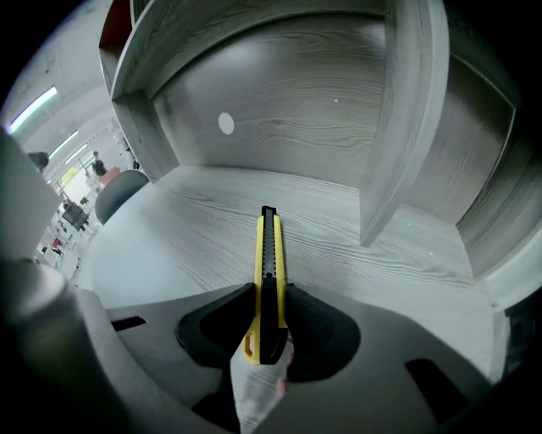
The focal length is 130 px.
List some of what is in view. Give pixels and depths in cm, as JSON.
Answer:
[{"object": "utility knife", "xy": [268, 254], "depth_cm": 12.5}]

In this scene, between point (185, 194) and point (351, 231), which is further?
point (185, 194)

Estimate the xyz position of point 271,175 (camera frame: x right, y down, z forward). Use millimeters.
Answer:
(0, -98, 272)

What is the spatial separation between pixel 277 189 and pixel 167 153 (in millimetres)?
466

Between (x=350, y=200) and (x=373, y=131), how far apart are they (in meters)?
0.12

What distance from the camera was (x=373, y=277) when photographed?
0.11 metres

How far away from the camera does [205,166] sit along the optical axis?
368 millimetres

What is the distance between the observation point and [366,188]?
0.17 m

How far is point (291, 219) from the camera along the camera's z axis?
0.597ft

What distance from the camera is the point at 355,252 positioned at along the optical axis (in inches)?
5.37

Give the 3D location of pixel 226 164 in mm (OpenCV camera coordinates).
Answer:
(-128, -155, 336)

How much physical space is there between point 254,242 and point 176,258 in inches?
4.74

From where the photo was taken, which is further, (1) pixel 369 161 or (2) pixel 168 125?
(2) pixel 168 125

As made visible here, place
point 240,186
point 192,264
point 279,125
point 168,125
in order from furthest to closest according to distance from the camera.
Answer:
1. point 168,125
2. point 240,186
3. point 279,125
4. point 192,264

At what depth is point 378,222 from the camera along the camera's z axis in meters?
0.11

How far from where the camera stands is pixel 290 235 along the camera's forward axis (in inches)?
6.46

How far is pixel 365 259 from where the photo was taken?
0.419ft

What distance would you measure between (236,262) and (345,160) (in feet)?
0.77
